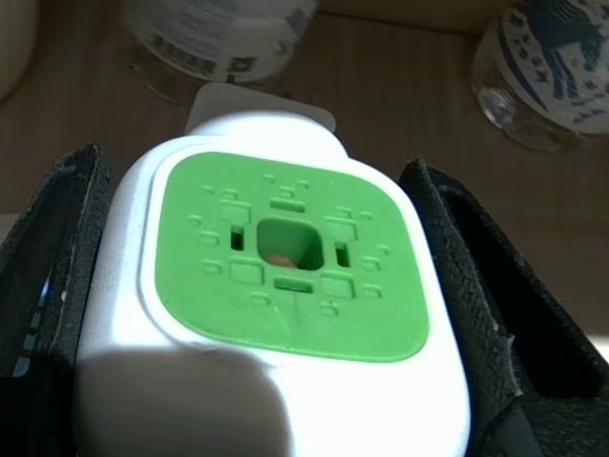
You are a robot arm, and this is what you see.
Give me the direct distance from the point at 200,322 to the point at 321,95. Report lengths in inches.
It's about 9.2 in.
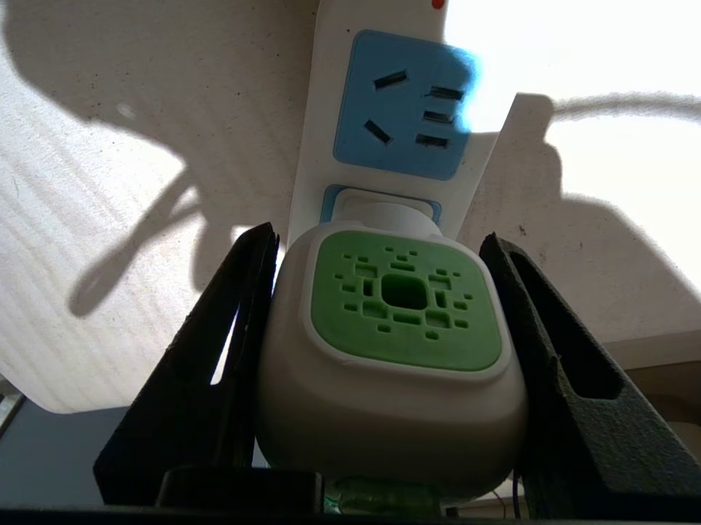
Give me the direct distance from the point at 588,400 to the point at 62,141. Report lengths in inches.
It's about 6.9 in.
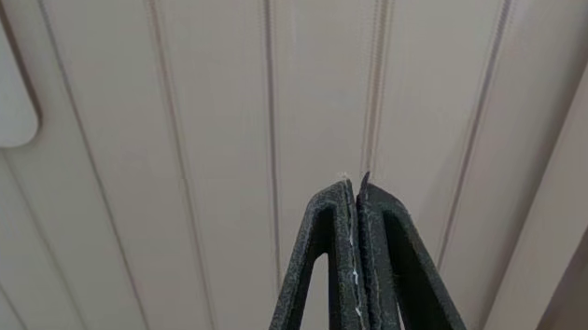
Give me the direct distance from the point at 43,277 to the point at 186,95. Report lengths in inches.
It's about 16.9 in.
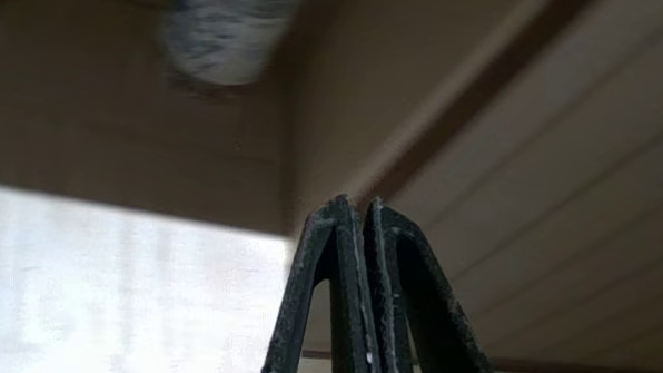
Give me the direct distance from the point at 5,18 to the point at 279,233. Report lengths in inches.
It's about 8.4 in.
